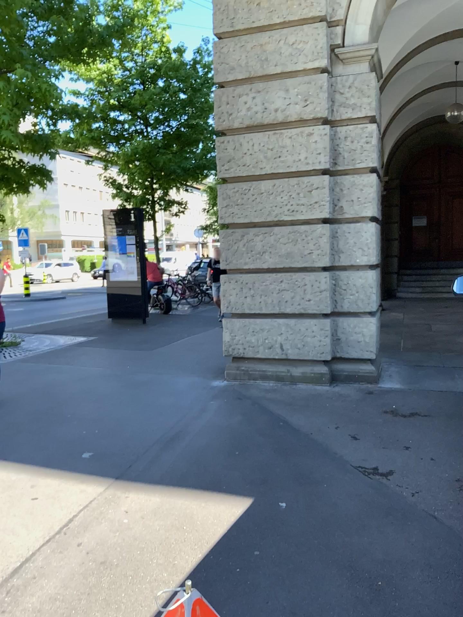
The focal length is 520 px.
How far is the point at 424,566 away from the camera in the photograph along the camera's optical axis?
2.41 metres

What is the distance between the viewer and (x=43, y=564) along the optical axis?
2398 mm

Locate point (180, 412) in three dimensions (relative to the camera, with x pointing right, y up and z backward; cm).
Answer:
(-48, -97, -477)

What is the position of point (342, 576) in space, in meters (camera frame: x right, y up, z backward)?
(0.50, -1.21, -2.33)

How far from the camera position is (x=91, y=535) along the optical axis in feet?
8.75

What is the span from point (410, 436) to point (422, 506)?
1138 millimetres

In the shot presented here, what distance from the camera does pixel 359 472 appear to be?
344 centimetres

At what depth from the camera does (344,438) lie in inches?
160

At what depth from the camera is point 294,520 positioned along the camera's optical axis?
9.24 feet

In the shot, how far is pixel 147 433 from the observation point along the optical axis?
4.21 metres

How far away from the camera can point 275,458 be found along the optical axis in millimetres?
3695

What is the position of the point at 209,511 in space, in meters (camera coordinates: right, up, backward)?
(-0.13, -1.15, -2.92)

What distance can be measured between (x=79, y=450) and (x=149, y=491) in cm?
94

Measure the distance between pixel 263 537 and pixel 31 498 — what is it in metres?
1.43

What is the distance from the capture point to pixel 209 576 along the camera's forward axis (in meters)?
2.33
